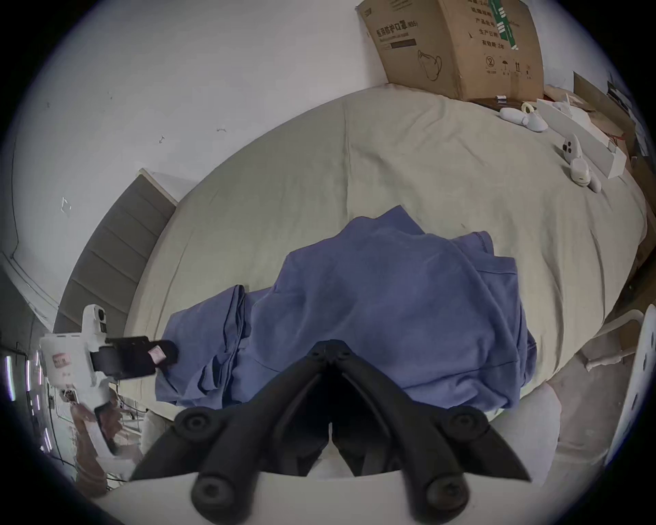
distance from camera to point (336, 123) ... 489mm
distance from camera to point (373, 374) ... 72mm
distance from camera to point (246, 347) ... 190mm
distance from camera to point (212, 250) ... 369mm
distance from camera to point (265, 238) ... 304mm
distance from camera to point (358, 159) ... 321mm
